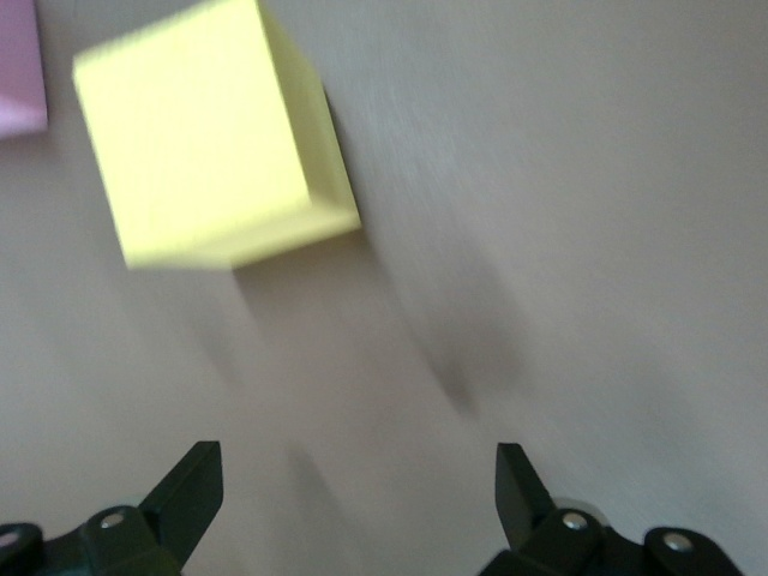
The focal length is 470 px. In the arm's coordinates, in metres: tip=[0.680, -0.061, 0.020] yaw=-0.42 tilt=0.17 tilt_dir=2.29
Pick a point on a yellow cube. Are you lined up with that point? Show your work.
Yellow cube: at (211, 132)
Going straight down, the gripper lands at: (373, 443)
Gap right in the image ≈ -0.032 m
Gap up in the image ≈ 0.109 m
Image right, in the arm's axes = (cos(yaw), sin(yaw)) = (cos(-0.42), sin(-0.42)) = (0.913, -0.408)
Image up, in the arm's axes = (-sin(yaw), cos(yaw)) = (0.408, 0.913)
Move = gap right · image right + gap up · image up = -0.032 · (0.913, -0.408) + 0.109 · (0.408, 0.913) = (0.015, 0.113) m
New position = tip + move = (0.680, -0.061) + (0.015, 0.113) = (0.695, 0.052) m
Length of the move = √(0.015² + 0.113²) = 0.114 m
Lined up (within 0.02 m)? 0.114 ≥ 0.02, so no
